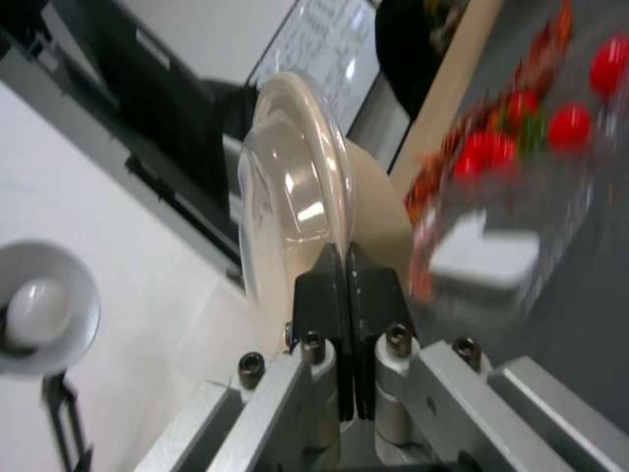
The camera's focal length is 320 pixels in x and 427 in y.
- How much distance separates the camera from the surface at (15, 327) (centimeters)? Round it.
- Approx. 34 centimeters.
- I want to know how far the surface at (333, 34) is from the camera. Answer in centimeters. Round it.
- Approx. 288 centimeters.
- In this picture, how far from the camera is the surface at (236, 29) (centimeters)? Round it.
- Approx. 278 centimeters.
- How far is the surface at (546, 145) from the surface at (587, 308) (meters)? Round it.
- Approx. 0.12 meters.
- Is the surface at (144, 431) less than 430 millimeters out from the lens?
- No.
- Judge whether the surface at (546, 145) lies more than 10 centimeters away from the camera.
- Yes.
